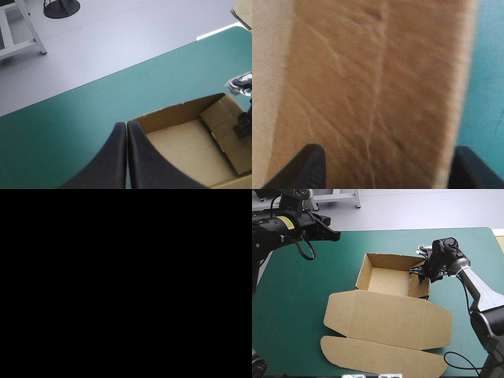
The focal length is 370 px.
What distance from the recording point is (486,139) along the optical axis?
0.649 ft

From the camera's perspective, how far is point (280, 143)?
203 millimetres

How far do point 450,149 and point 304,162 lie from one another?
43 millimetres

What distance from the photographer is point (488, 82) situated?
19.0 cm

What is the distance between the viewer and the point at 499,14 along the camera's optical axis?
181 millimetres

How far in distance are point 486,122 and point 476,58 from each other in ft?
0.113

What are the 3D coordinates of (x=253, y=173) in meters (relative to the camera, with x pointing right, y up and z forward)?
(-0.070, -0.044, 0.216)

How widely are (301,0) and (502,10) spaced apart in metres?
0.098

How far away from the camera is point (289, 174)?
9.8cm

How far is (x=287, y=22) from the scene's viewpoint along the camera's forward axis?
19.2 cm

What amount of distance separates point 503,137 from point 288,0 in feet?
0.430

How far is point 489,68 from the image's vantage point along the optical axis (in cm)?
18.8

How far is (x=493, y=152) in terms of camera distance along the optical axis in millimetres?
199

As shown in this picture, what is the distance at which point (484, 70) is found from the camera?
0.189 metres

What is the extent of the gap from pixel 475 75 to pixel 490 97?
0.046ft

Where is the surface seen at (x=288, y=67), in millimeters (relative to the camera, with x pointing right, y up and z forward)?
(-46, 14, 194)

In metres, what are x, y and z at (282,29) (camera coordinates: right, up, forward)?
(-0.049, 0.034, 0.193)
